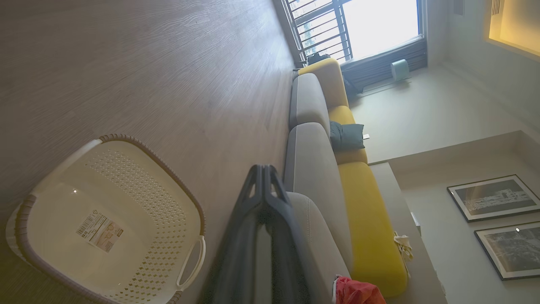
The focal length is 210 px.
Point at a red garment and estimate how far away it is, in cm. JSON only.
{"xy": [355, 292], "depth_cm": 55.1}
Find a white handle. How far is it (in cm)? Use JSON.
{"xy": [180, 286], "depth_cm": 38.8}
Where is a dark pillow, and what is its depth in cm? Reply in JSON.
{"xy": [346, 133], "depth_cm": 216.0}
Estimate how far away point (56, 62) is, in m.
0.402
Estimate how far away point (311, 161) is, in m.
1.434
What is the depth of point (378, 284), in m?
1.217
